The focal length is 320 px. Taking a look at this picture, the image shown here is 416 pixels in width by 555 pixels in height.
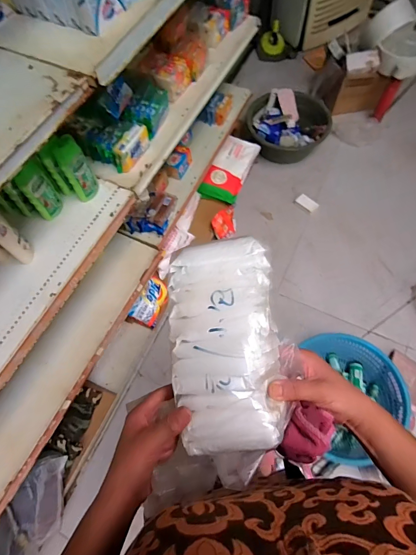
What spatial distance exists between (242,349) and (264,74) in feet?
7.159

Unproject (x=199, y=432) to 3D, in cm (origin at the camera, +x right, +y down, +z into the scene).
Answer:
(-0.9, 16.7, 34.1)

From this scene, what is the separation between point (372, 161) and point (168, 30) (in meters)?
1.219

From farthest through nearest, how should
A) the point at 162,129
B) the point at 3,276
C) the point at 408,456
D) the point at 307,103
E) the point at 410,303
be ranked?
the point at 307,103 > the point at 410,303 > the point at 162,129 > the point at 3,276 > the point at 408,456

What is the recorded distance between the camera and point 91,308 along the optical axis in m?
1.068

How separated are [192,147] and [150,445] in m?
1.169

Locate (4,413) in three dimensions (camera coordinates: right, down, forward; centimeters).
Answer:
(-54.8, 36.6, 86.0)

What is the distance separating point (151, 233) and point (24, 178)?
1.518 feet

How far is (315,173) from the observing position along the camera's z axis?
1.657 m

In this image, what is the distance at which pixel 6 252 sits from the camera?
0.735 m

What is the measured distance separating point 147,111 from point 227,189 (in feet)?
2.248

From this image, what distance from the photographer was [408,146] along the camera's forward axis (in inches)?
68.72

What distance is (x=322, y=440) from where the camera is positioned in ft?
1.034

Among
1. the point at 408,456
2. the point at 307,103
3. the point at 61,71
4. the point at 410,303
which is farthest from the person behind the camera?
the point at 307,103

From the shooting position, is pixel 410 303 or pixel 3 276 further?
pixel 410 303

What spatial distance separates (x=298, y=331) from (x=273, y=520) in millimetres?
1252

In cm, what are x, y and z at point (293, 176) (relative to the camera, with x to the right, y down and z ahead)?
(44.3, -52.1, 166.0)

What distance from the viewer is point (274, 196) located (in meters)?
1.639

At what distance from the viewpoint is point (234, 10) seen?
1081 mm

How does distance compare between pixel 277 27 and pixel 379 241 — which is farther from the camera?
pixel 277 27

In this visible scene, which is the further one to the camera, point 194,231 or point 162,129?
point 194,231

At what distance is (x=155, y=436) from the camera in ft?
1.087

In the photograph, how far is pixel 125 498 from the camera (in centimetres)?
31.5
